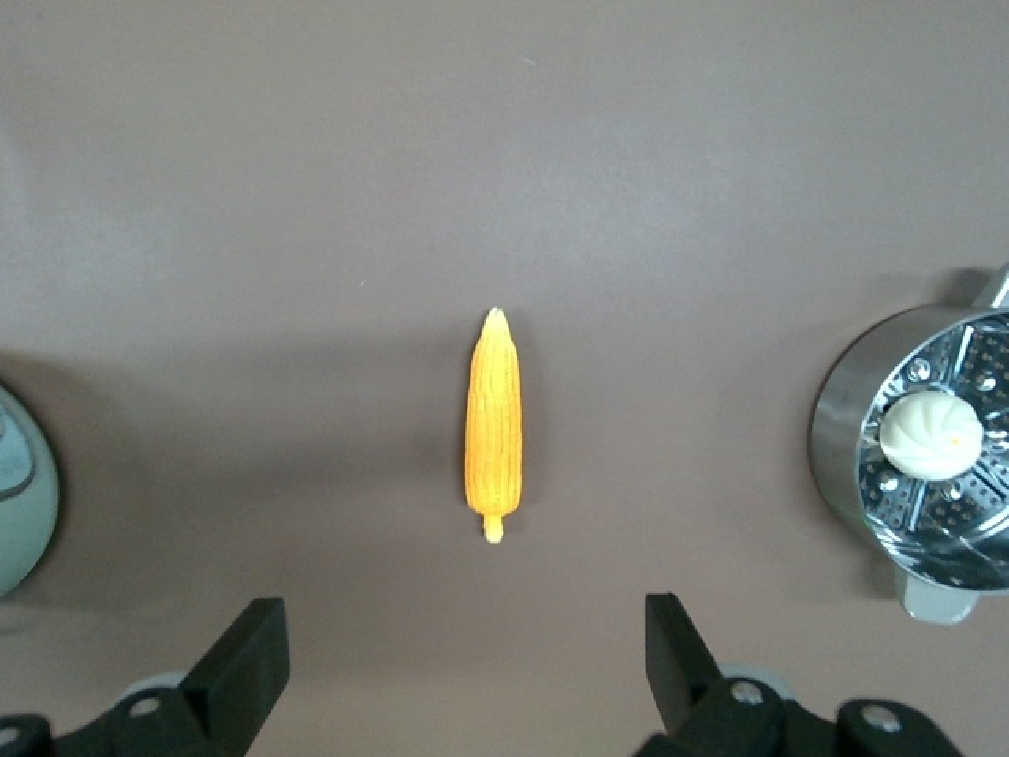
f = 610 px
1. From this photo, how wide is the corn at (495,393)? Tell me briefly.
A gripper closing on the corn at (495,393) needs an opening of about 1.8 in.
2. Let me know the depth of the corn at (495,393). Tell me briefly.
From where the picture was taken, the corn at (495,393) is about 20.1 in away.
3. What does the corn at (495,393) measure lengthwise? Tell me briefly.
The longest visible dimension of the corn at (495,393) is 8.4 in.
